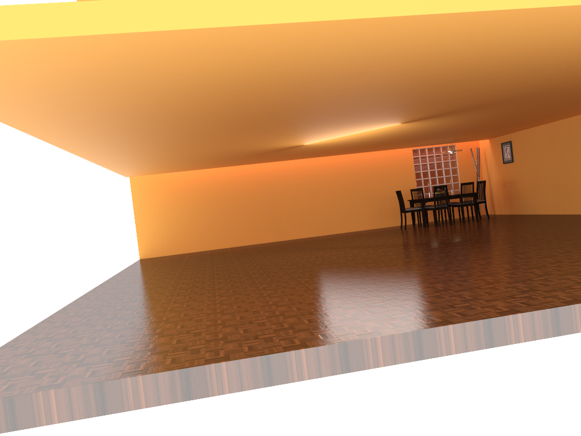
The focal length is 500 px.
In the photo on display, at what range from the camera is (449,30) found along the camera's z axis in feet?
10.2

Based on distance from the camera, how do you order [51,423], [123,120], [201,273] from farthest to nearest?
1. [201,273]
2. [123,120]
3. [51,423]

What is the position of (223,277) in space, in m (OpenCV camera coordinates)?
(-0.80, 0.71, 6.03)

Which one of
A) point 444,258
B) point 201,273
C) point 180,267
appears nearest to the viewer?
point 444,258

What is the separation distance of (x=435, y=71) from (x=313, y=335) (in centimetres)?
249

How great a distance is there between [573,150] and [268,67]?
294 inches

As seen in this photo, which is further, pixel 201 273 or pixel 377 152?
pixel 377 152

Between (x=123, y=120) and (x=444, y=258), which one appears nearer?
(x=123, y=120)

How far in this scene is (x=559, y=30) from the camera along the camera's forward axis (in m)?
3.38

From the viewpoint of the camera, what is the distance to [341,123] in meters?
6.37

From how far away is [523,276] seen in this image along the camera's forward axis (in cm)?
391

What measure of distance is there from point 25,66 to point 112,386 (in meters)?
1.83

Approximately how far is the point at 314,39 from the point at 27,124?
2763mm

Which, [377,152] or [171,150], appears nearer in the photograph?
[171,150]

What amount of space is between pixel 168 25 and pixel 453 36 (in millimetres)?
1806

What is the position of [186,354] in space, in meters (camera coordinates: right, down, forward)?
(-0.58, 0.77, 2.83)

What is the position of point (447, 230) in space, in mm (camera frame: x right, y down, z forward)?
(2741, 222, 8759)

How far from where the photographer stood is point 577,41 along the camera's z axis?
12.2ft

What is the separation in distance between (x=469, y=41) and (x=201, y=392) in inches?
110

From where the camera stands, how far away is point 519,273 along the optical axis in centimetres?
406

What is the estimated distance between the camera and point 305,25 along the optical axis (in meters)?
2.70

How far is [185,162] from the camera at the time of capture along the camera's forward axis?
8759mm

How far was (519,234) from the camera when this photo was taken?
269 inches
